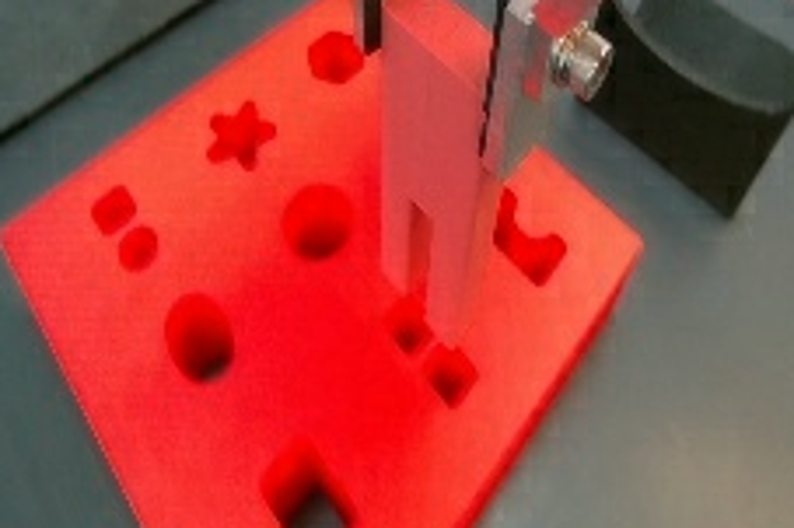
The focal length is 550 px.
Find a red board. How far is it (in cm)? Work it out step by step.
Position in the image: (218, 312)
Edge pixels: (175, 101), (474, 511)
Size in the image = sqrt((474 - 175)**2 + (511 - 101)**2) = 507 px
True size ~ 22.9 cm
Depth = focal length * true size / size in the image = 550 * 22.9 / 507 = 24.8 cm
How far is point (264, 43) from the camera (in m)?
0.340
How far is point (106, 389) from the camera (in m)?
0.231
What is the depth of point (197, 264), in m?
0.262
